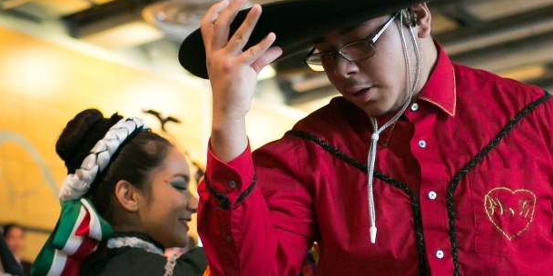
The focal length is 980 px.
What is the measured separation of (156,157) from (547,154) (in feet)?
3.97

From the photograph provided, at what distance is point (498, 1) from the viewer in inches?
380

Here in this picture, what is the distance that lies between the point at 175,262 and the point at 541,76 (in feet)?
34.1

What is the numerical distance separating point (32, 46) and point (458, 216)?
8.34 meters

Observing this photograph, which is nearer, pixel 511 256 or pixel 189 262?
pixel 511 256

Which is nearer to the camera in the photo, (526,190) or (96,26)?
(526,190)

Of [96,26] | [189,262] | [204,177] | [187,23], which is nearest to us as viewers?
[204,177]

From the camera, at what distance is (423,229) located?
1513 millimetres

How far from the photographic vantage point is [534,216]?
152 centimetres

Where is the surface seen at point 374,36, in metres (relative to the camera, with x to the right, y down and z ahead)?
(0.15, -0.16, 1.53)

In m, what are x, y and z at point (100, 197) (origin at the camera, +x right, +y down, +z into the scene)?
(-0.46, 0.15, 2.54)

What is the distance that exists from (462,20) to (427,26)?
27.5 ft

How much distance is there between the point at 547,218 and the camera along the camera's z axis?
5.08 ft

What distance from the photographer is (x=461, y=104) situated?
1.62 meters

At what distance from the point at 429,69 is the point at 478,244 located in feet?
1.06

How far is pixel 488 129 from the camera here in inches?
62.0

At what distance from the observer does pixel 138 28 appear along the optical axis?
959 cm

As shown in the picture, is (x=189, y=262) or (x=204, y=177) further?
(x=189, y=262)

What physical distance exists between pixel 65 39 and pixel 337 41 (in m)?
8.60

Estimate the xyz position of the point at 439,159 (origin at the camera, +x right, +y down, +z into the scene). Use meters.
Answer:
(0.26, 0.03, 1.56)

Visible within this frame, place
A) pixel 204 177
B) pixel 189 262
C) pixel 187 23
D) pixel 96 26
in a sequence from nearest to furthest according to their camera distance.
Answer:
pixel 204 177, pixel 189 262, pixel 187 23, pixel 96 26

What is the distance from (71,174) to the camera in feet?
8.34

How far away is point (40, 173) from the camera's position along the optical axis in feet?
29.1
